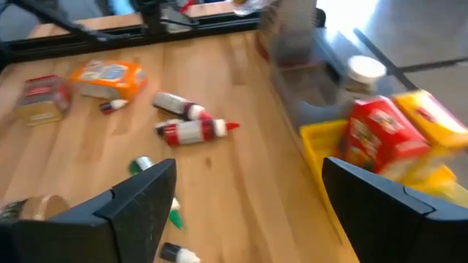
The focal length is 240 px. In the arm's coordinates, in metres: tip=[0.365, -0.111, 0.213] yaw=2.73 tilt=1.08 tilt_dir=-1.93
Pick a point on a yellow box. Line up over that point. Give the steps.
Yellow box: pixel (444, 131)
Going straight down, the gripper lands: below the image
Gap right in the image ≈ 0.189 m
Gap up in the image ≈ 0.092 m
Image right, in the arm's axes = (cos(yaw), sin(yaw)) = (cos(2.73), sin(2.73)) = (-0.916, 0.400)
Image up, in the arm's axes = (-sin(yaw), cos(yaw)) = (-0.400, -0.916)
Move = gap right × image right + gap up × image up = 0.189 × (-0.916, 0.400) + 0.092 × (-0.400, -0.916) = (-0.210, -0.009) m
Target = tip + move = (0.365, -0.111) + (-0.210, -0.009) = (0.155, -0.120) m
Distance to move = √((-0.210)² + (-0.009)²) = 0.210 m
Lined up before the move (within 0.02 m)? 0.210 ≥ 0.02, so no
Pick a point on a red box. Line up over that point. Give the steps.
Red box: pixel (384, 145)
Going straight down, the gripper lands: below the image
Gap right in the image ≈ 0.133 m
Gap up in the image ≈ 0.087 m
Image right, in the arm's axes = (cos(yaw), sin(yaw)) = (cos(2.73), sin(2.73)) = (-0.916, 0.400)
Image up, in the arm's axes = (-sin(yaw), cos(yaw)) = (-0.400, -0.916)
Move = gap right × image right + gap up × image up = 0.133 × (-0.916, 0.400) + 0.087 × (-0.400, -0.916) = (-0.157, -0.026) m
Target = tip + move = (0.365, -0.111) + (-0.157, -0.026) = (0.208, -0.137) m
Distance to move = √((-0.157)² + (-0.026)²) = 0.159 m
Lined up before the move (within 0.02 m)? 0.159 ≥ 0.02, so no
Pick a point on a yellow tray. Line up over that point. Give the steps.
Yellow tray: pixel (320, 134)
Going straight down, the gripper lands: below the image
Gap right in the image ≈ 0.101 m
Gap up in the image ≈ 0.162 m
Image right, in the arm's axes = (cos(yaw), sin(yaw)) = (cos(2.73), sin(2.73)) = (-0.916, 0.400)
Image up, in the arm's axes = (-sin(yaw), cos(yaw)) = (-0.400, -0.916)
Move = gap right × image right + gap up × image up = 0.101 × (-0.916, 0.400) + 0.162 × (-0.400, -0.916) = (-0.157, -0.108) m
Target = tip + move = (0.365, -0.111) + (-0.157, -0.108) = (0.208, -0.219) m
Distance to move = √((-0.157)² + (-0.108)²) = 0.191 m
Lined up before the move (within 0.02 m)? 0.191 ≥ 0.02, so no
